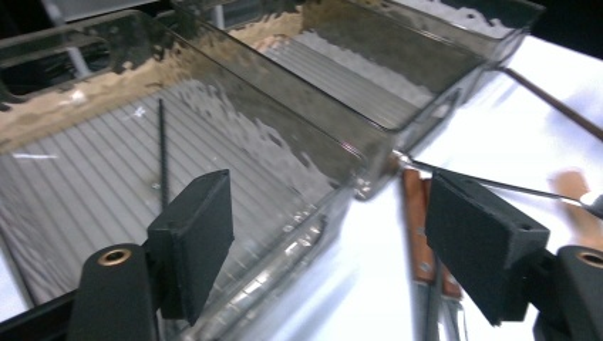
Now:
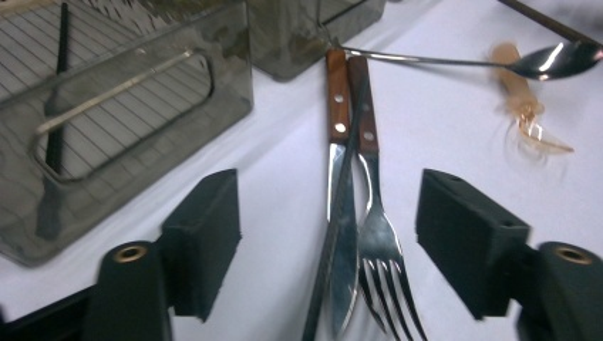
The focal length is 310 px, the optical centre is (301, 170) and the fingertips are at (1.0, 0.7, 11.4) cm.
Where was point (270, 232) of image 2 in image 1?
out of view
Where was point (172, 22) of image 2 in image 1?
[268, 143]
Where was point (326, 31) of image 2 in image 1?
[406, 154]
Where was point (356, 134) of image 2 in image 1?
[440, 280]
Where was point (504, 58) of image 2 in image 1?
[571, 188]
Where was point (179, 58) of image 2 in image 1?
[306, 234]
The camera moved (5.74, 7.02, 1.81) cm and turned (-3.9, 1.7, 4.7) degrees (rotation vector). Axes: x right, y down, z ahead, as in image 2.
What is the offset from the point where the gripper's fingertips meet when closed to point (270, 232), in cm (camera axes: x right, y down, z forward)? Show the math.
Same point in image 1: out of view, so can't triangulate
Estimated depth ~ 16.0 cm
Right of the camera = (x - centre x) * depth / focal length = (270 - 301) * 16.0 / 310 = -1.6 cm
Down from the camera = (y - centre y) * depth / focal length = (232 - 170) * 16.0 / 310 = 3.2 cm
Offset = (right, down, depth) - fingertips = (-1.6, 3.2, 16.0) - (1.0, 0.7, 11.4) = (-2.6, 2.5, 4.6) cm
Between the fingers? no
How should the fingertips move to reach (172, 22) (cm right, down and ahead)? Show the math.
Same point in image 1: (268, 143)
Lens distortion: small
Without the rotation = (268, 143) rotated by (3.9, -1.7, -4.7) degrees = (255, 125)
Disparity in y = 125 - 22 = 103 px
Pixels from centre = 125 - 170 = -45 px
Depth = (focal length * move down - pixels from centre * move ahead) / disparity = (310 * 7.02 - (-45) * 1.81) / 103 = (2176.2 - (-81.45)) / 103 = 2257.65 / 103 = 21.9 cm
Right of the camera ~ -9.2 cm
Down from the camera ~ -10.6 cm
Offset = (right, down, depth) - fingertips = (-9.2, -10.6, 21.9) - (1.0, 0.7, 11.4) = (-10.2, -11.3, 10.5) cm
Between the fingers? no
